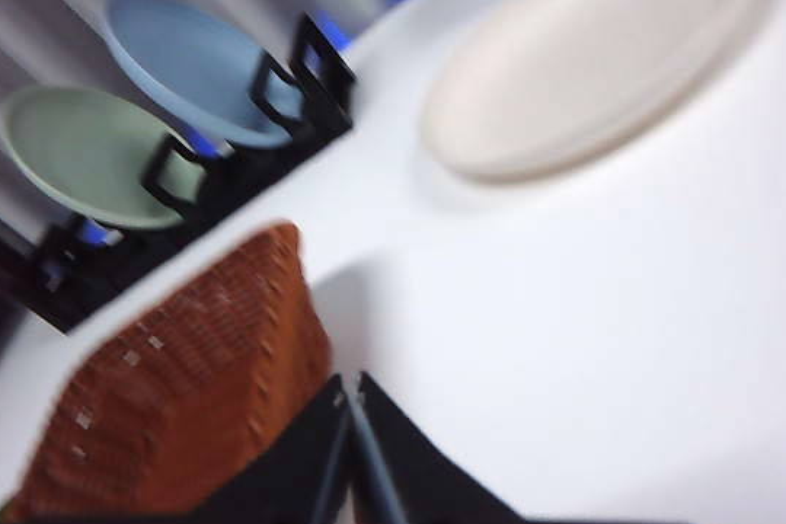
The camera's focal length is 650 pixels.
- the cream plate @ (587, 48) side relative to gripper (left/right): right
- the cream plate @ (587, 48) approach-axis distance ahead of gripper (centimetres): 33
